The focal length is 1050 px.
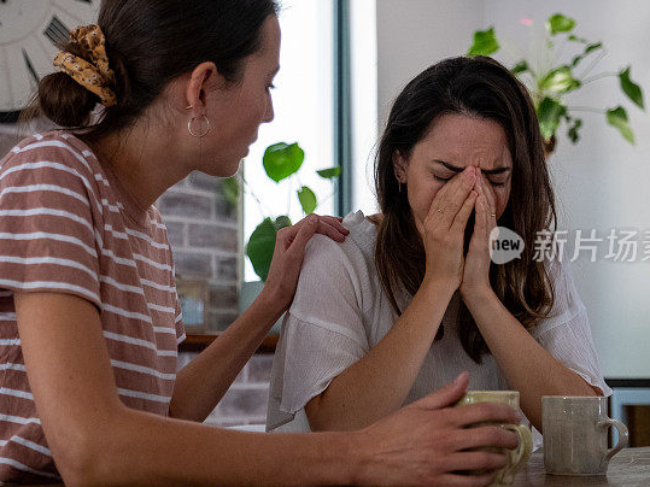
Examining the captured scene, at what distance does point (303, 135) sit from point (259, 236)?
1.05 metres

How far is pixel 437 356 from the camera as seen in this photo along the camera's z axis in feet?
5.45

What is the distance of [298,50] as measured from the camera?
398cm

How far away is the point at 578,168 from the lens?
4210 mm

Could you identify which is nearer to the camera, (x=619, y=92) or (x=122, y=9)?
(x=122, y=9)

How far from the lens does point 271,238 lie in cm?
299

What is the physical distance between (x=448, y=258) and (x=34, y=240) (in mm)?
736

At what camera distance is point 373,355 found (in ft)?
4.87

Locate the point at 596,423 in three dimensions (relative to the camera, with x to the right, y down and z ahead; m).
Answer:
(0.31, 0.20, 1.20)

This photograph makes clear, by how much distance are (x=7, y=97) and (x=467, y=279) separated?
168cm

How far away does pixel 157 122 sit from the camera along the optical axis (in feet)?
4.31

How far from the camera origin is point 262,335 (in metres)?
1.60

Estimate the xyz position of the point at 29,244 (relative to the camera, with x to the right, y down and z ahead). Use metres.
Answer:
(-0.30, 0.00, 1.05)

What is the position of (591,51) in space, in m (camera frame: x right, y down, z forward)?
(1.02, -0.74, 4.11)

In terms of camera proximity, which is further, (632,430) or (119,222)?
(632,430)

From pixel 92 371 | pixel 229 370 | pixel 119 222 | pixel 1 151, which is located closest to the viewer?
pixel 92 371

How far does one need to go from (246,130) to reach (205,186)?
195 centimetres

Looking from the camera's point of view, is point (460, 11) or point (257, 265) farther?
point (460, 11)

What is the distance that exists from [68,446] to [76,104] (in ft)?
1.69

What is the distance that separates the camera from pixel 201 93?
132cm

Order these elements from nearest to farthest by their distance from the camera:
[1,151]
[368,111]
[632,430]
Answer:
[1,151] < [632,430] < [368,111]

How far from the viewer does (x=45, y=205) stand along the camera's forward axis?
3.53 ft

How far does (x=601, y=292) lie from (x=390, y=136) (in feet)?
8.23
